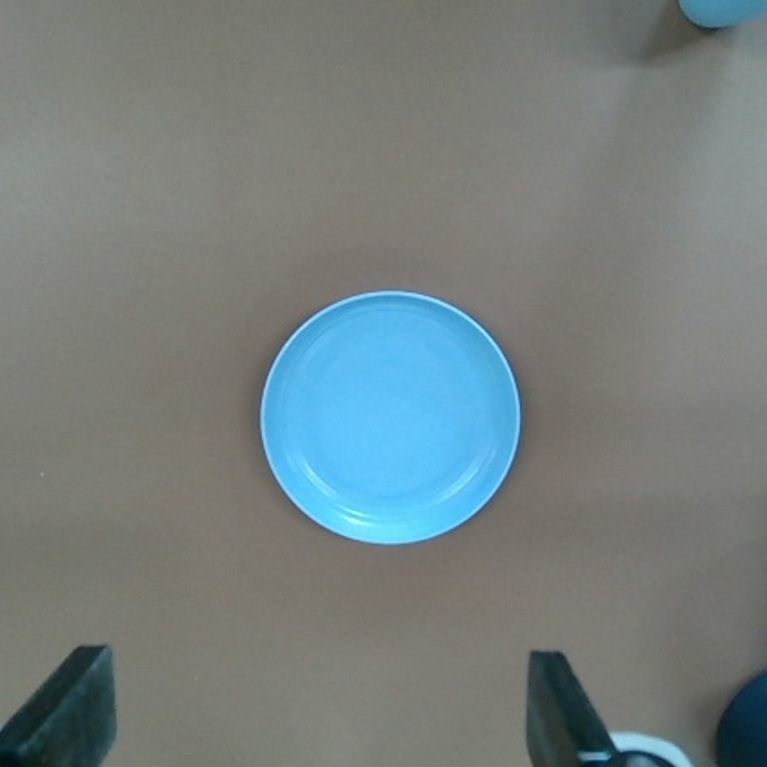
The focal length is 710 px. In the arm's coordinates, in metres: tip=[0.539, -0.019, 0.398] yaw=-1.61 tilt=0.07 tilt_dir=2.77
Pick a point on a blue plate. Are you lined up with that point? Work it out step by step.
Blue plate: pixel (391, 395)
Where the gripper would land: (366, 396)
Offset right in the image ≈ 0.020 m
Offset up in the image ≈ 0.001 m
Image right, in the arm's axes = (cos(yaw), sin(yaw)) = (cos(-1.61), sin(-1.61)) = (-0.039, -0.999)
Image up, in the arm's axes = (-sin(yaw), cos(yaw)) = (0.999, -0.039)
Move = offset right × image right + offset up × image up = 0.020 × (-0.039, -0.999) + 0.001 × (0.999, -0.039) = (0.000, -0.020) m
Target = tip + move = (0.539, -0.019) + (0.000, -0.020) = (0.539, -0.039) m
Distance to move = √(0.000² + (-0.020)²) = 0.02000 m
Lined up (within 0.02 m)? 0.02000 ≥ 0.02, so no
